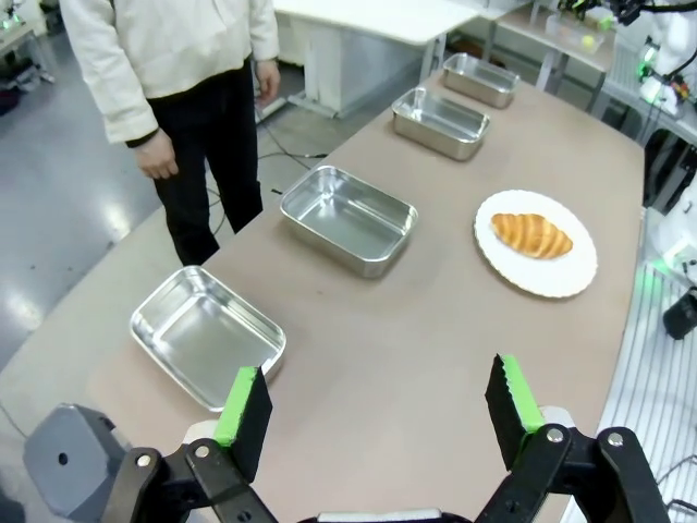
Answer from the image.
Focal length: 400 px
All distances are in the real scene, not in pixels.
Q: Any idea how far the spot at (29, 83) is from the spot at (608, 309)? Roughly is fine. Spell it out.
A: Four hundred eighty-six centimetres.
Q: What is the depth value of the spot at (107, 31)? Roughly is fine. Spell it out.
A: Fifty-three centimetres.
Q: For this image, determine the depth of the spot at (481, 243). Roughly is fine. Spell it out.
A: Fifty-nine centimetres.
